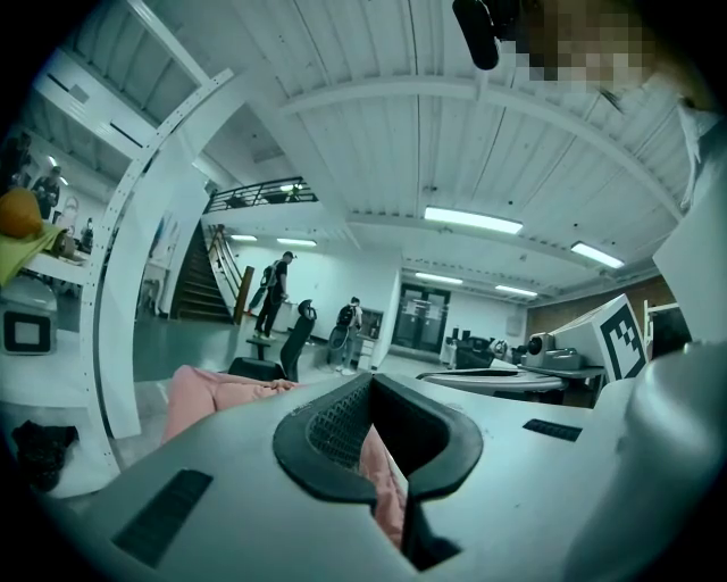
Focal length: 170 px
Let me know the depth of the surface at (411, 332). Answer in cm. -> 494 centimeters.
Which object has the greater depth, the surface at (401, 340) or the surface at (446, 186)? -> The surface at (401, 340).
Distance of the surface at (367, 197) from the lens? Answer in cm. -> 252 centimeters.
Please report the distance between the lens and the surface at (394, 365). Answer in cm. -> 407 centimeters.
Could you estimate how far the surface at (460, 224) is from the camera? Answer in cm. -> 233 centimeters.
What depth does the camera see the surface at (344, 256) at? Answer in cm. -> 419 centimeters.
